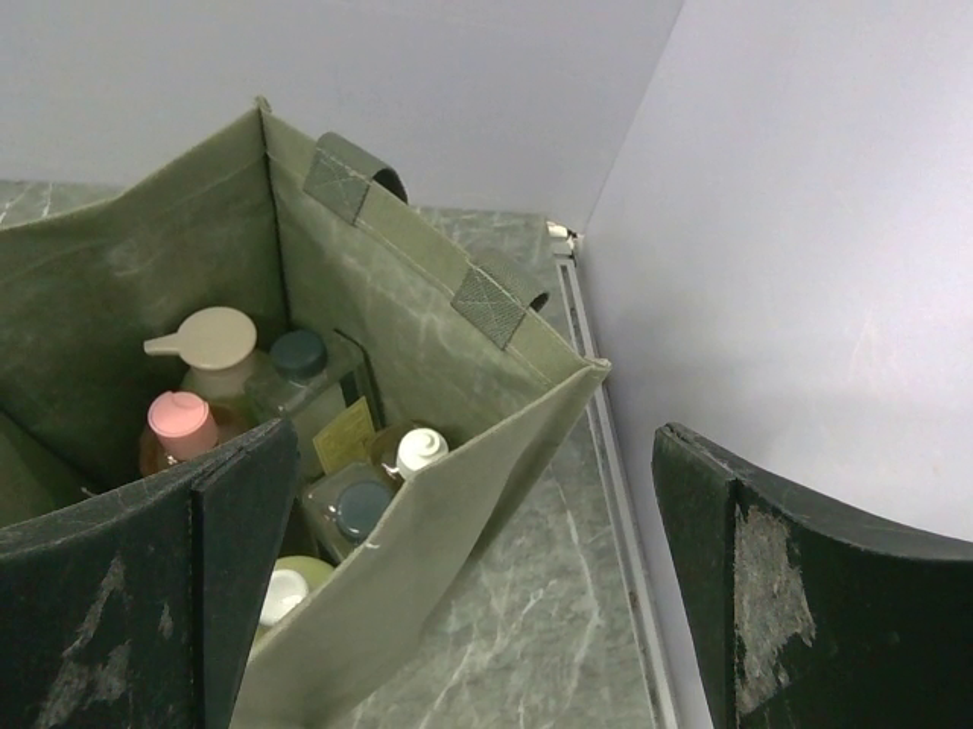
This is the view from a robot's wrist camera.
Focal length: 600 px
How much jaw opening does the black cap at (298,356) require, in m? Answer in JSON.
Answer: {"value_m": 0.033}
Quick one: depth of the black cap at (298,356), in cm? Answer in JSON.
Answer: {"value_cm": 38.8}
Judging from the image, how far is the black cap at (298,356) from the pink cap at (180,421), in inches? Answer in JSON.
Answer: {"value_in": 3.4}
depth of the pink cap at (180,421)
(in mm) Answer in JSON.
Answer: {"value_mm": 322}
